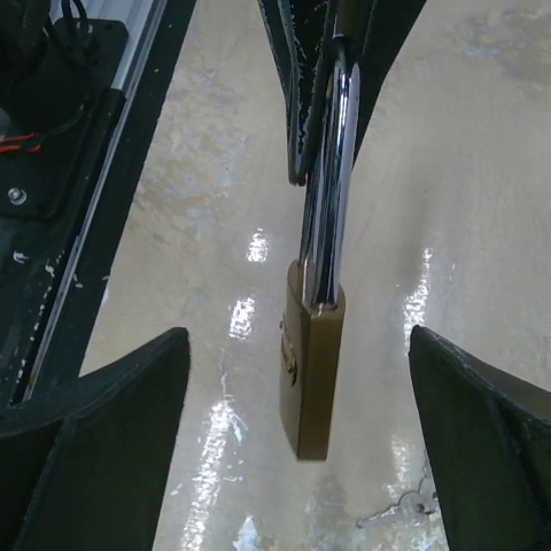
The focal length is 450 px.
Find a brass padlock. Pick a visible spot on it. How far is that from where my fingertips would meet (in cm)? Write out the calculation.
Where the fingertips would meet: pixel (298, 336), depth ≈ 14.9 cm
Brass padlock: pixel (315, 295), depth ≈ 12.0 cm
Forward = object depth - fingertip depth = 12.0 - 14.9 = -2.9 cm
Right of the fingertips ≈ 0.5 cm
Down from the fingertips ≈ -1.4 cm
Total distance = √(forward² + right² + down²) = √((-2.9)² + 0.5² + (-1.4)²) = 3.3 cm
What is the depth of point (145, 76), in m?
0.40
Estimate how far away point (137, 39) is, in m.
0.41
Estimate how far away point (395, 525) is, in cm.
27.1
